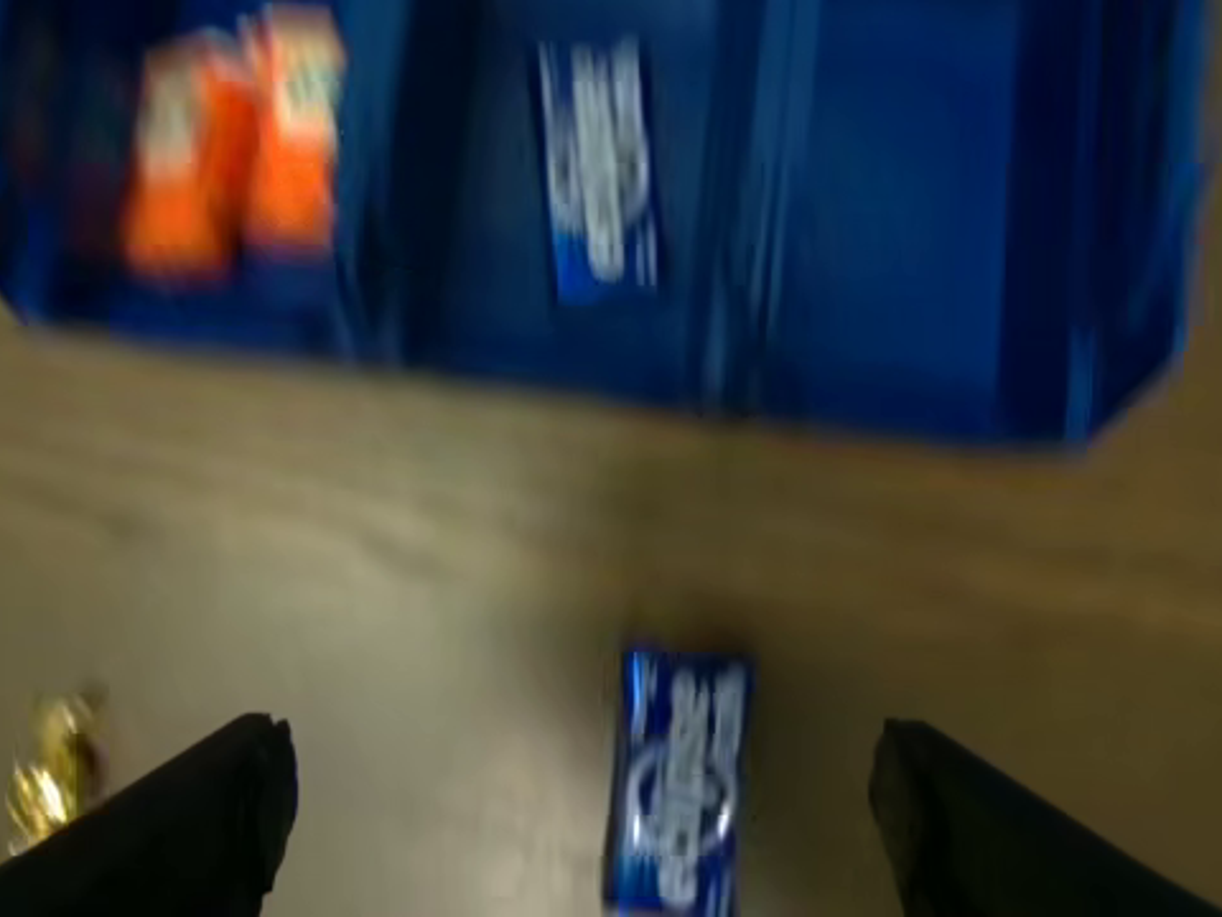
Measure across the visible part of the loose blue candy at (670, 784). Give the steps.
Physical size ≈ 3.5 cm
Edges: (612, 780), (739, 789)
Apparent size = √((739 - 612)² + (789 - 780)²) = 127 px
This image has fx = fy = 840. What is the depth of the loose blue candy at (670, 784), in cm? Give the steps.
Depth = focal length · physical size / apparent size = 840 · 3.5 / 127 = 23.1 cm
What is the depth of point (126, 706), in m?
0.25
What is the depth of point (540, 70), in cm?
26.9
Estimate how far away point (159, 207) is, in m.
0.24
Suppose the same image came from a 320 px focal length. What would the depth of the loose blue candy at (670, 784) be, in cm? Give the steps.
Depth = focal length · physical size / apparent size = 320 · 3.5 / 127 = 8.8 cm
